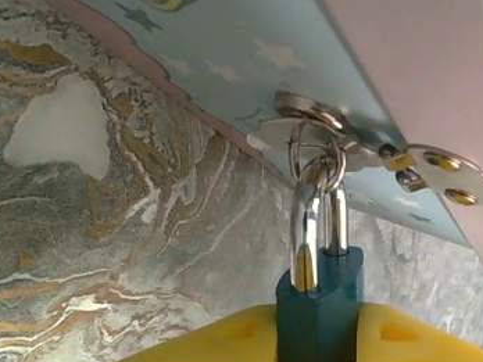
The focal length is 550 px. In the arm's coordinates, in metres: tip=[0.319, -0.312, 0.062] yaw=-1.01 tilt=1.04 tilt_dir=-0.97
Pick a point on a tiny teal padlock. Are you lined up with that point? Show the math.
Tiny teal padlock: pixel (315, 354)
Spot straight below the gripper: (125, 254)
Error right in the image ~ -0.010 m, after correcting for the viewing angle (in raw pixels, the point is right of the landing spot)
Error up in the image ~ 0.009 m, after correcting for the viewing angle (in raw pixels, the point is below the landing spot)
Image right, in the arm's axes = (cos(yaw), sin(yaw)) = (cos(-1.01), sin(-1.01)) = (0.532, -0.847)
Image up, in the arm's axes = (-sin(yaw), cos(yaw)) = (0.847, 0.532)
Move = error right * image right + error up * image up = -0.010 * (0.532, -0.847) + 0.009 * (0.847, 0.532) = (0.002, 0.013) m
Goal = tip + move = (0.319, -0.312) + (0.002, 0.013) = (0.321, -0.299) m
Distance to move = sqrt(0.002**2 + 0.013**2) = 0.013 m
Lined up (within 0.02 m)? 0.013 < 0.02, so yes
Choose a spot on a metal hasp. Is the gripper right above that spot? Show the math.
Metal hasp: pixel (414, 161)
Spot straight below the gripper: (125, 254)
Error right in the image ~ 0.008 m
Error up in the image ~ 0.034 m
Image right, in the arm's axes = (cos(yaw), sin(yaw)) = (cos(-1.01), sin(-1.01)) = (0.532, -0.847)
Image up, in the arm's axes = (-sin(yaw), cos(yaw)) = (0.847, 0.532)
Move = error right * image right + error up * image up = 0.008 * (0.532, -0.847) + 0.034 * (0.847, 0.532) = (0.033, 0.011) m
Goal = tip + move = (0.319, -0.312) + (0.033, 0.011) = (0.352, -0.301) m
Distance to move = sqrt(0.033**2 + 0.011**2) = 0.035 m
Lined up (within 0.02 m)? 0.035 >= 0.02, so no
